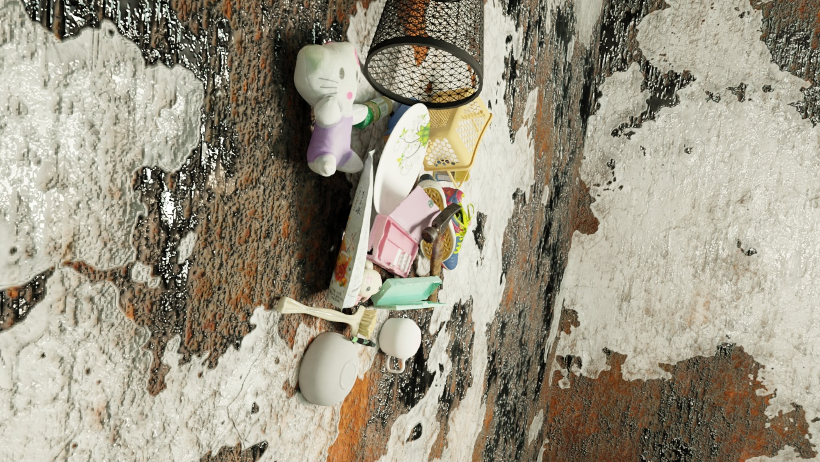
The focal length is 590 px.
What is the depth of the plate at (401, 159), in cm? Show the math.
Opposite edges: (416, 103), (388, 214)
Real size: about 22.4 cm
Size in pixels = sqrt((416 - 388)^2 + (214 - 103)^2) = 114 px
Depth = focal length * real size / size in pixels = 590 * 22.4 / 114 = 115.9 cm
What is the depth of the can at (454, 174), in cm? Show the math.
Opposite edges: (434, 164), (469, 174)
Real size: about 8.9 cm
Size in pixels = sqrt((469 - 434)^2 + (174 - 164)^2) = 36 px
Depth = focal length * real size / size in pixels = 590 * 8.9 / 36 = 145.9 cm
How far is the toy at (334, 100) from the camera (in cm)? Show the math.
Opposite edges: (324, 43), (345, 173)
Real size: about 20.8 cm
Size in pixels = sqrt((345 - 324)^2 + (173 - 43)^2) = 132 px
Depth = focal length * real size / size in pixels = 590 * 20.8 / 132 = 93.0 cm
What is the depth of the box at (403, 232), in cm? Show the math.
Opposite edges: (420, 187), (381, 266)
Real size: about 18.3 cm
Size in pixels = sqrt((420 - 381)^2 + (266 - 187)^2) = 88 px
Depth = focal length * real size / size in pixels = 590 * 18.3 / 88 = 122.7 cm
